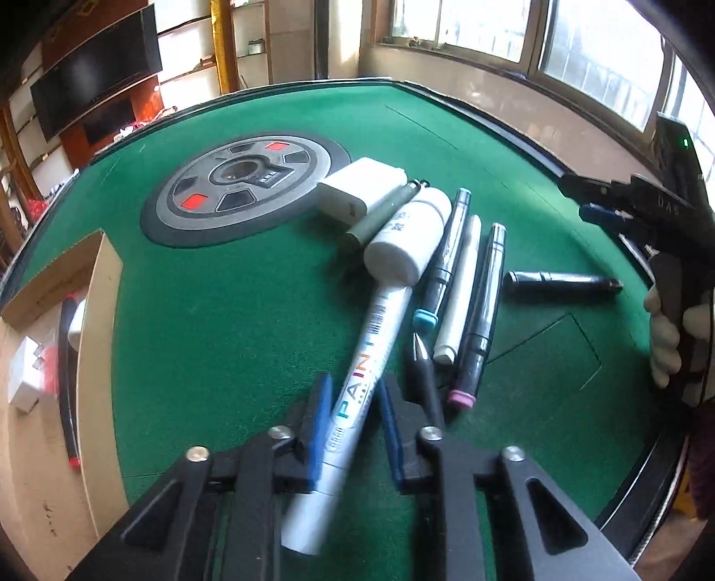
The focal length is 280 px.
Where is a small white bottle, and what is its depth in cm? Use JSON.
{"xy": [398, 255], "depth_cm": 14.6}
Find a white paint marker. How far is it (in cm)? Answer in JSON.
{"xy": [306, 521], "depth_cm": 8.3}
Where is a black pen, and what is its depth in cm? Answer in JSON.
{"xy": [475, 347], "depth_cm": 13.2}
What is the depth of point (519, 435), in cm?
11.9
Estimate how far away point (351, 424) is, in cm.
10.7
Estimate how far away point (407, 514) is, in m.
0.10
